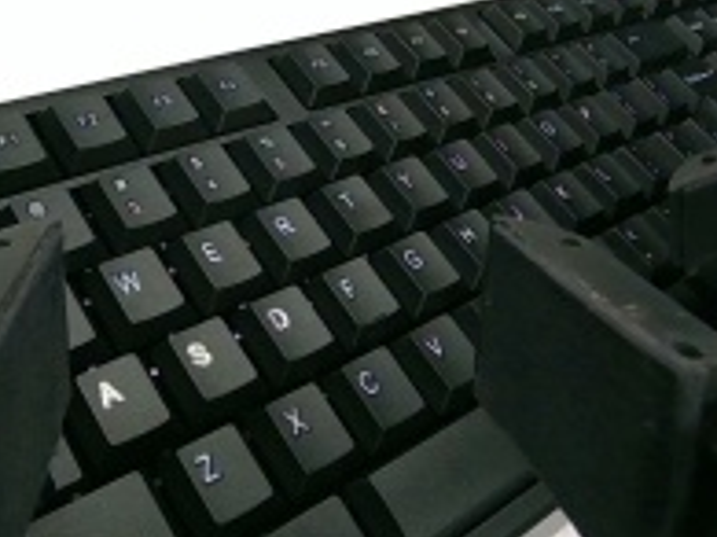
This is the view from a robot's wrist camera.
Of the two, the surface at (652, 82) and the surface at (270, 255), the farther is the surface at (652, 82).
Relative to the letter keys @ (215, 358), the surface at (648, 12) is further back by 15.6 cm.
The direct distance between the letter keys @ (215, 358) and the surface at (270, 255) works out to 3.0 cm.
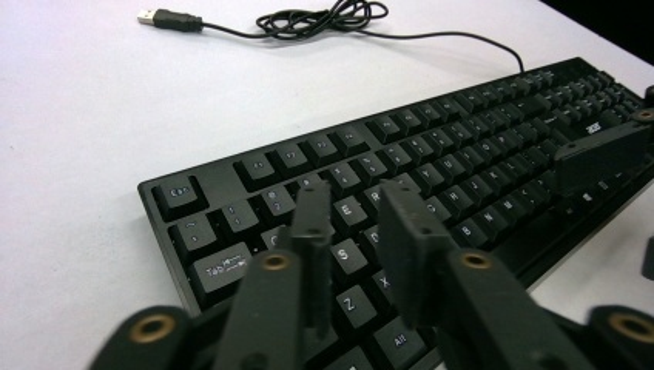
Of the two, the USB plug @ (158, 17) and the surface at (30, 148), the farther is the USB plug @ (158, 17).
Relative to the surface at (256, 230), the surface at (475, 141) is further back by 7.6 cm.
The direct distance between the surface at (597, 162) and the surface at (256, 230) works out to 17.0 cm.
